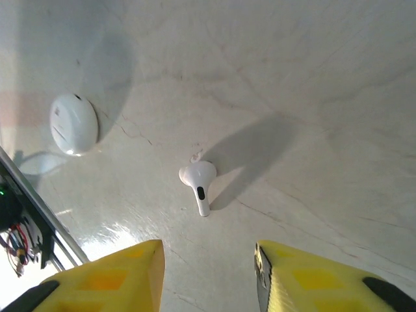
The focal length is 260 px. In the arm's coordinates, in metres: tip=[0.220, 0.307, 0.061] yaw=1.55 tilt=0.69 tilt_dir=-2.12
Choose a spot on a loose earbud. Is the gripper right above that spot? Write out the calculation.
Loose earbud: at (198, 182)
Where the gripper would land: (260, 216)
Offset right in the image ≈ -0.030 m
Offset up in the image ≈ 0.016 m
Image right, in the arm's axes = (cos(yaw), sin(yaw)) = (cos(1.55), sin(1.55)) = (0.021, 1.000)
Image up, in the arm's axes = (-sin(yaw), cos(yaw)) = (-1.000, 0.021)
Move = offset right · image right + offset up · image up = -0.030 · (0.021, 1.000) + 0.016 · (-1.000, 0.021) = (-0.017, -0.030) m
Goal = tip + move = (0.220, 0.307) + (-0.017, -0.030) = (0.203, 0.277) m
Distance to move = √((-0.017)² + (-0.030)²) = 0.034 m
Lined up (within 0.02 m)? 0.034 ≥ 0.02, so no
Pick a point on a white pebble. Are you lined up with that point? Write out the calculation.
White pebble: at (74, 123)
Where the gripper would land: (260, 216)
Offset right in the image ≈ -0.139 m
Offset up in the image ≈ 0.048 m
Image right, in the arm's axes = (cos(yaw), sin(yaw)) = (cos(1.55), sin(1.55)) = (0.021, 1.000)
Image up, in the arm's axes = (-sin(yaw), cos(yaw)) = (-1.000, 0.021)
Move = offset right · image right + offset up · image up = -0.139 · (0.021, 1.000) + 0.048 · (-1.000, 0.021) = (-0.051, -0.138) m
Goal = tip + move = (0.220, 0.307) + (-0.051, -0.138) = (0.169, 0.169) m
Distance to move = √((-0.051)² + (-0.138)²) = 0.147 m
Lined up (within 0.02 m)? 0.147 ≥ 0.02, so no
